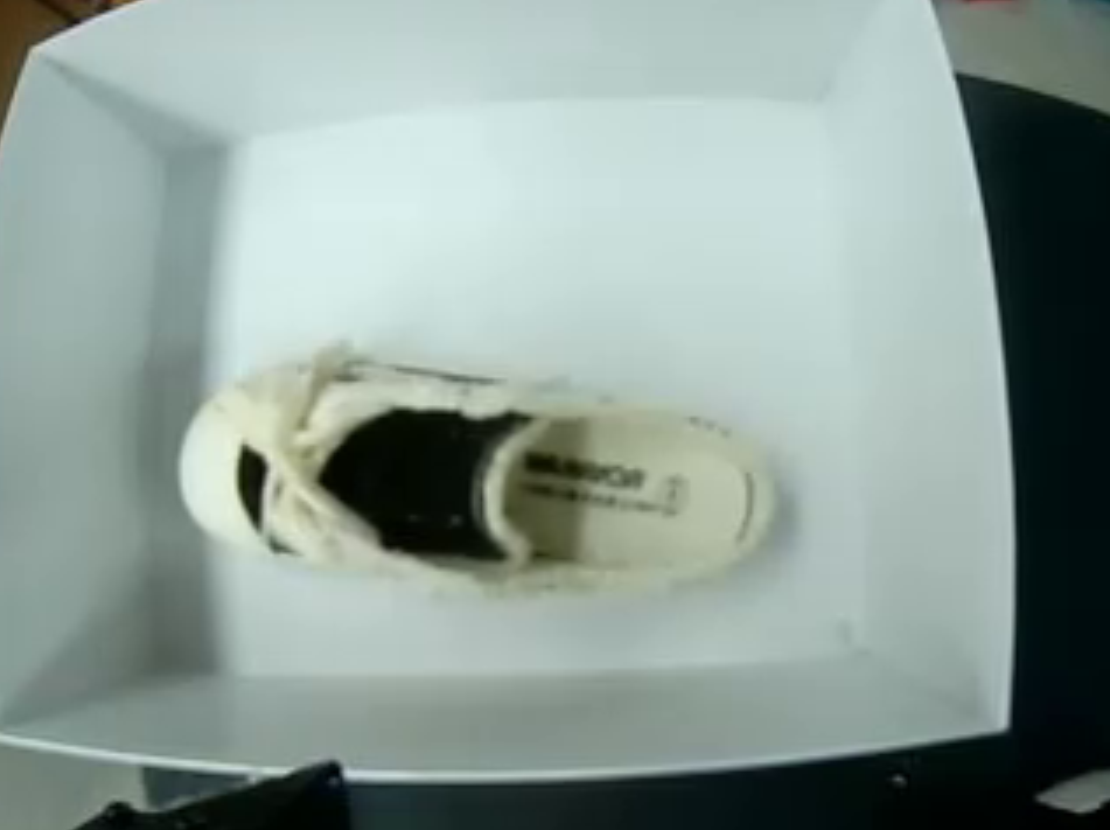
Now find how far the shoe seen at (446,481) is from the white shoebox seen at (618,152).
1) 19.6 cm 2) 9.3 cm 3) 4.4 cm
1
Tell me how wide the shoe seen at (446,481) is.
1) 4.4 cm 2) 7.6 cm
2
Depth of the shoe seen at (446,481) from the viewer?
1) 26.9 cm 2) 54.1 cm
1
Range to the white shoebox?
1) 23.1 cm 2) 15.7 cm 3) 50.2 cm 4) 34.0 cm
4
